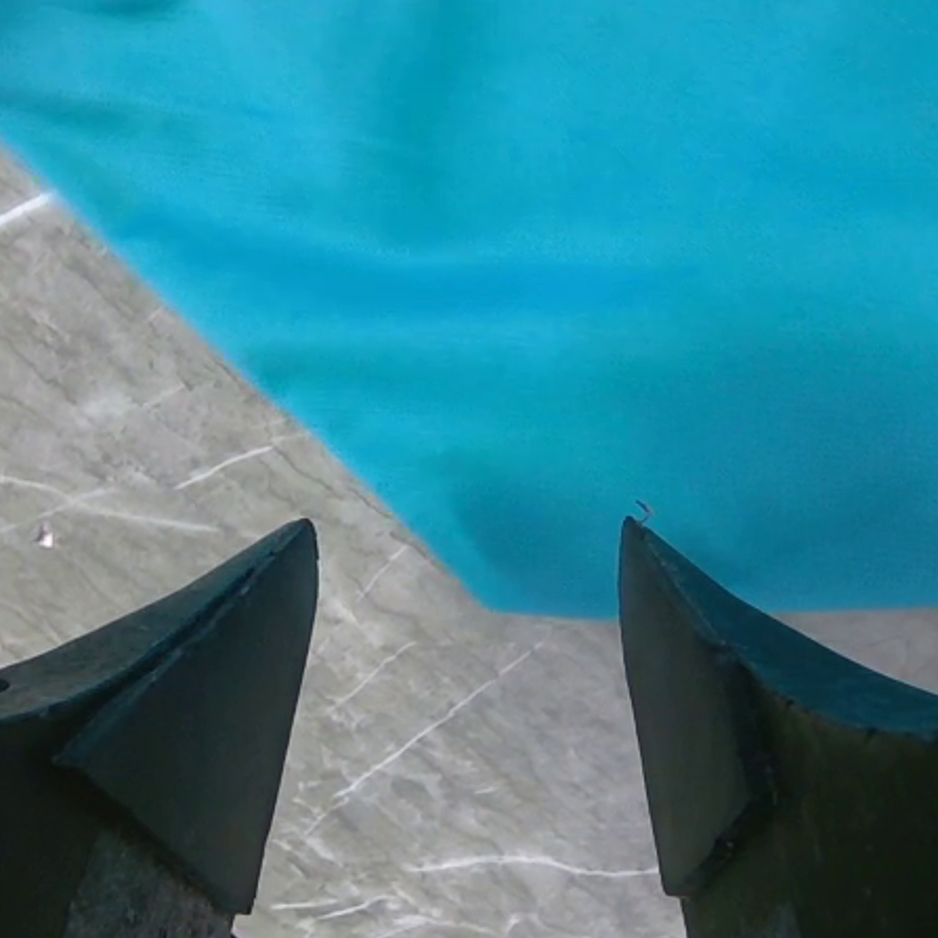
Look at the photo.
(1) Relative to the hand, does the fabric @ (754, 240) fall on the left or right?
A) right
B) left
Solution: A
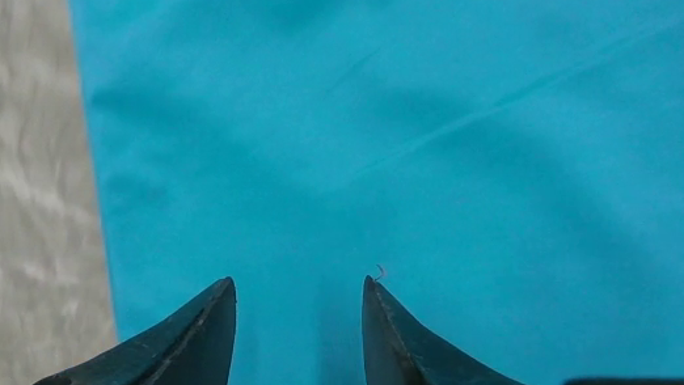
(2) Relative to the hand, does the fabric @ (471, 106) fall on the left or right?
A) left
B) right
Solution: B
